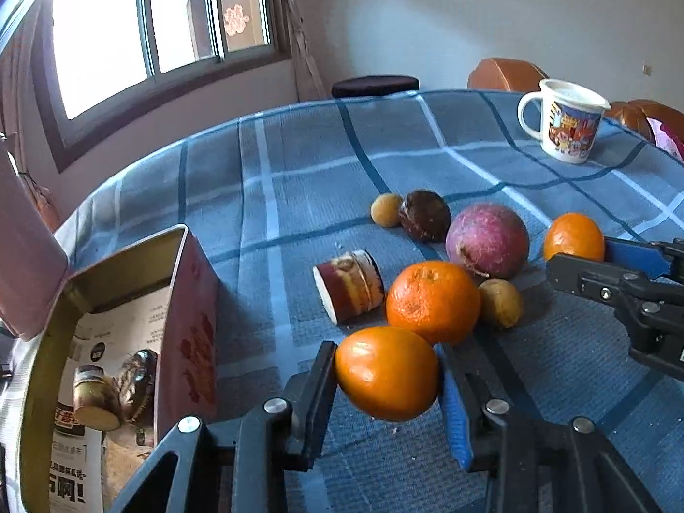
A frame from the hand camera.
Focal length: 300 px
Quick check: width of the round orange fruit at (386, 370)? Roughly is fine. -> 36 millimetres
